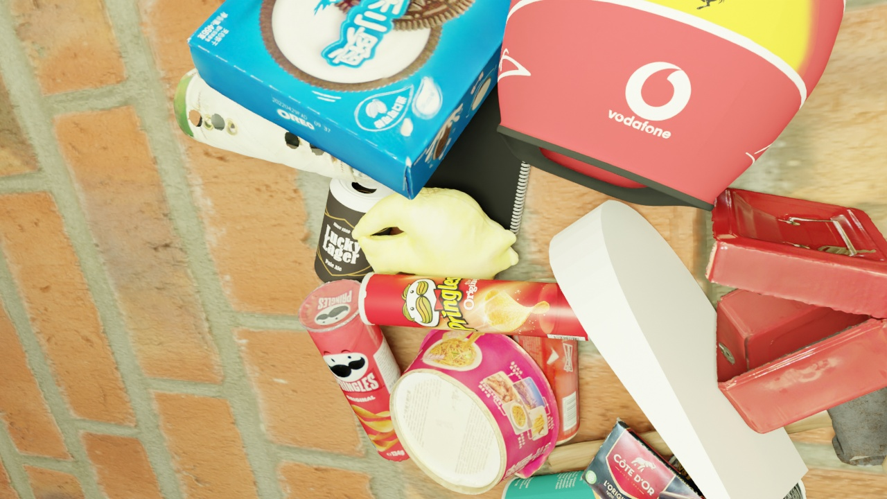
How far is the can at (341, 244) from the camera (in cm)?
66.8
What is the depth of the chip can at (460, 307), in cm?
58.9
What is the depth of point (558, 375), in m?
0.619
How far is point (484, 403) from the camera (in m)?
0.606
